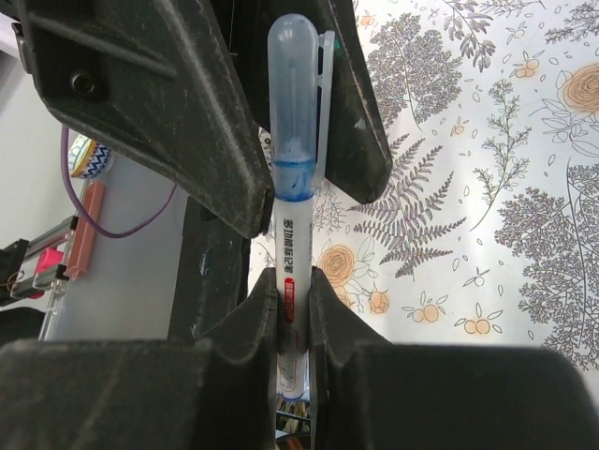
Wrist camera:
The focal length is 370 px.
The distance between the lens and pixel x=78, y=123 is 9.9 centimetres.
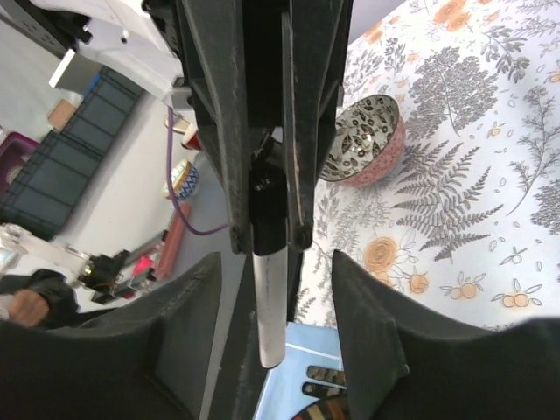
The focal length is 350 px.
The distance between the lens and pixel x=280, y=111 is 15.8 centimetres.
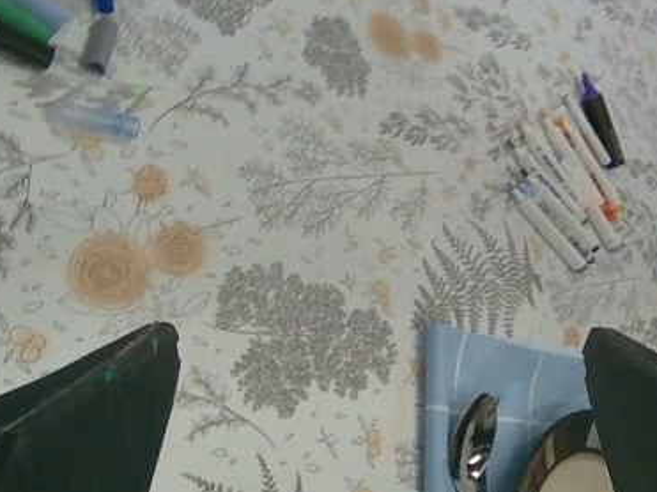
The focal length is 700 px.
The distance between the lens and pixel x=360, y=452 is 42.1 centimetres.
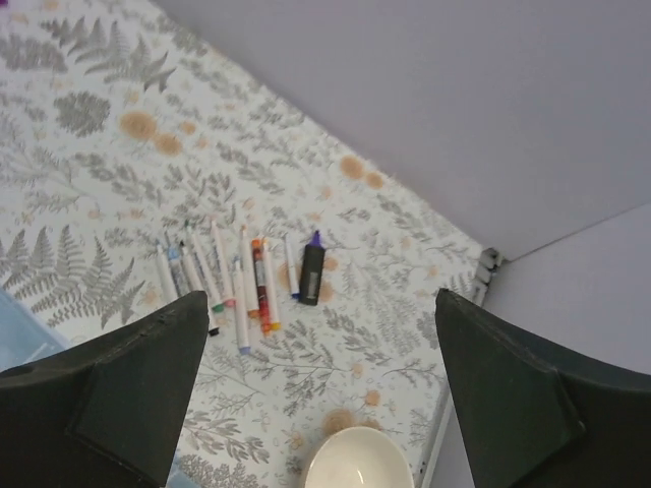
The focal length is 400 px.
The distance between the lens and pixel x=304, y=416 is 43.9 centimetres.
